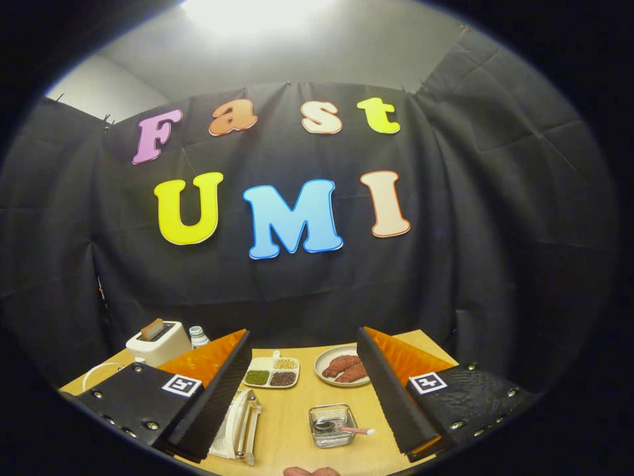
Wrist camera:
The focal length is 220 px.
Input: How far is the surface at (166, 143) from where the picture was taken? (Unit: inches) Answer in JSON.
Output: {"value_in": 27.7}
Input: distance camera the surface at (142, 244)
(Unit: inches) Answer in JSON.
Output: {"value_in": 26.6}
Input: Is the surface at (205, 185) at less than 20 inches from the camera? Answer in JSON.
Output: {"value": false}
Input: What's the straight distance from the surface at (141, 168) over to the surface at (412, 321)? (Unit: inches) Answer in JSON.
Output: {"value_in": 56.1}
